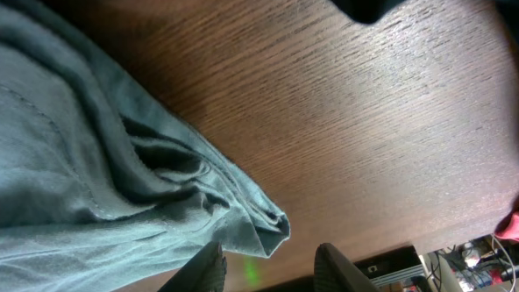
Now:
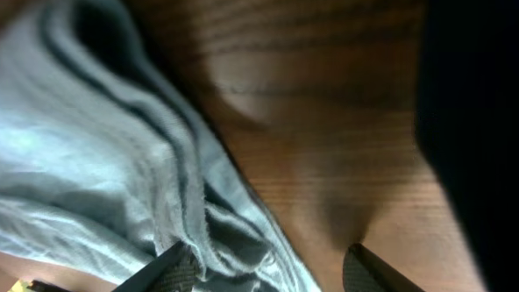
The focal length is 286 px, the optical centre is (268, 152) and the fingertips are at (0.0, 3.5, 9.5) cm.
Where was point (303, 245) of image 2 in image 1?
[229, 146]
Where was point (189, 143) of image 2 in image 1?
[83, 67]
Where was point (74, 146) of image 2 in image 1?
out of view
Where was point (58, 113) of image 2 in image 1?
out of view
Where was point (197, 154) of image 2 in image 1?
[97, 77]
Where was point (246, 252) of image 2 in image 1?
[183, 166]
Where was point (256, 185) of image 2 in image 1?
[166, 100]
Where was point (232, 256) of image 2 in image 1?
[171, 173]
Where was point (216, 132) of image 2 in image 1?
[105, 49]
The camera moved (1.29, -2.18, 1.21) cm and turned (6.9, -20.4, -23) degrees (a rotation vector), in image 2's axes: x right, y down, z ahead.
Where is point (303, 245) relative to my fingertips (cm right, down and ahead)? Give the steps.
In image 1: (229, 146)
Lens distortion: small
With the camera's turn undone = (229, 146) rotated by (-6.9, 20.4, 23) degrees = (328, 186)
Disparity in y = 186 - 245 = -59 px
Pixels from centre = 186 - 152 = 34 px
Depth = (focal length · move down - pixels from centre · move ahead) / disparity = (286 · (-2.18) - 34 · 1.21) / (-59) = (-623.48 - 41.14) / (-59) = -664.62 / (-59) = 11.3 cm
Right of the camera = (x - centre x) · depth / focal length = (303 - 268) · 11.3 / 286 = 1.4 cm
Down from the camera = (y - centre y) · depth / focal length = (245 - 152) · 11.3 / 286 = 3.7 cm
Offset = (right, down, depth) - fingertips = (1.4, 3.7, 11.3) - (0.0, 3.5, 9.5) = (1.4, 0.2, 1.8) cm
Is that point where the fingertips would close? no
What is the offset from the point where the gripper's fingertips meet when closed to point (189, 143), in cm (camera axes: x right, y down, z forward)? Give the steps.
In image 1: (83, 67)
Lens distortion: small
With the camera's turn undone = (83, 67) rotated by (-6.9, 20.4, 23) degrees = (238, 74)
Disparity in y = 74 - 143 = -69 px
Pixels from centre = 74 - 152 = -78 px
Depth = (focal length · move down - pixels from centre · move ahead) / disparity = (286 · (-2.18) - (-78) · 1.21) / (-69) = (-623.48 - (-94.38)) / (-69) = -529.1 / (-69) = 7.7 cm
Right of the camera = (x - centre x) · depth / focal length = (189 - 268) · 7.7 / 286 = -2.1 cm
Down from the camera = (y - centre y) · depth / focal length = (143 - 152) · 7.7 / 286 = -0.2 cm
Offset = (right, down, depth) - fingertips = (-2.1, -0.2, 7.7) - (0.0, 3.5, 9.5) = (-2.1, -3.7, -1.8) cm
Is that point where the fingertips would close? no
